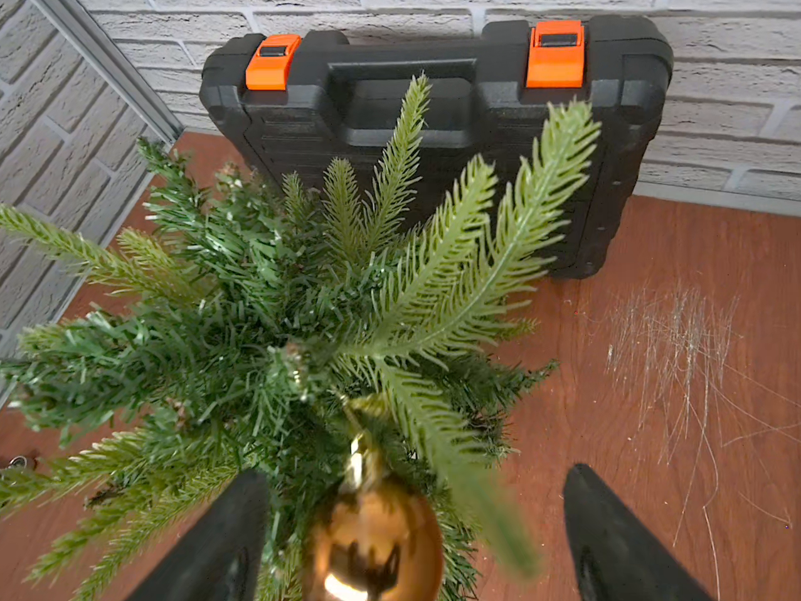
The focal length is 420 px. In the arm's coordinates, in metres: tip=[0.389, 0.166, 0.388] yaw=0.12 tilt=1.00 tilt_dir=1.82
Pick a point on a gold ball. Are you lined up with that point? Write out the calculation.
Gold ball: pixel (372, 546)
Going straight down, the gripper lands at: (445, 498)
Offset right in the image ~ -0.018 m
Offset up in the image ~ -0.011 m
Image right, in the arm's axes = (cos(yaw), sin(yaw)) = (cos(0.12), sin(0.12)) = (0.993, 0.120)
Image up, in the arm's axes = (-sin(yaw), cos(yaw)) = (-0.120, 0.993)
Move = offset right * image right + offset up * image up = -0.018 * (0.993, 0.120) + (-0.011) * (-0.120, 0.993) = (-0.017, -0.013) m
New position = tip + move = (0.389, 0.166) + (-0.017, -0.013) = (0.372, 0.153) m
Distance to move = sqrt((-0.017)**2 + (-0.013)**2) = 0.021 m
Lined up (within 0.02 m)? 0.021 >= 0.02, so no
